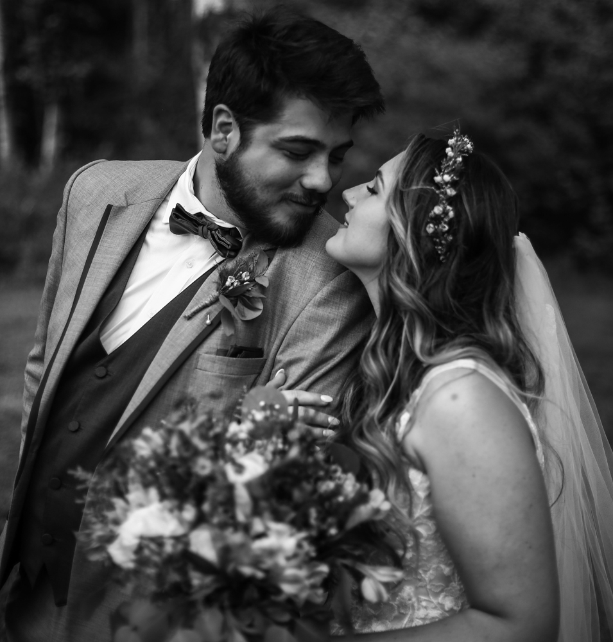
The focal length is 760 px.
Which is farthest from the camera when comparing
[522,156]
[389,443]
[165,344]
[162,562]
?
[522,156]

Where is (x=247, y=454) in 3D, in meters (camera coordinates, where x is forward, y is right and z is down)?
(1.71, -0.13, 0.30)

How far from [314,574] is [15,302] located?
8729 mm

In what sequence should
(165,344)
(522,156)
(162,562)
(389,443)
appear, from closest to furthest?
(162,562)
(389,443)
(165,344)
(522,156)

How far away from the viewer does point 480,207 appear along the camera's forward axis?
2289 mm

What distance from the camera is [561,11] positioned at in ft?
49.1

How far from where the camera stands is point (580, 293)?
42.2 ft

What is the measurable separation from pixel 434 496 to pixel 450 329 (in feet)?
1.73

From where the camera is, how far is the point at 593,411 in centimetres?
273

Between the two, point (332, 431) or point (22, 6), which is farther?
point (22, 6)

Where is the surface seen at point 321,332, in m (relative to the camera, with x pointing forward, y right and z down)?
(2.51, 0.05, 0.04)

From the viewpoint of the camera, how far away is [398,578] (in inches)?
70.7

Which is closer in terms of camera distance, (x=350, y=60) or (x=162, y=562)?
(x=162, y=562)

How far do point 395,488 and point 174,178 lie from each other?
1577mm

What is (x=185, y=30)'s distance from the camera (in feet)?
29.3

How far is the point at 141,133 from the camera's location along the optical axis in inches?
593

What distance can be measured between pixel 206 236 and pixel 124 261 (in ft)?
1.07

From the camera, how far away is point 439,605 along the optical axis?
2246 mm

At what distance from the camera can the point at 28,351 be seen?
7.65 metres

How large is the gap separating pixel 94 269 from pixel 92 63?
46.9ft

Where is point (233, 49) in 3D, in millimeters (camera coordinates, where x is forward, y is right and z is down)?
(2906, -279, -1043)

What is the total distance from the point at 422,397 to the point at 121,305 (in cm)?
123
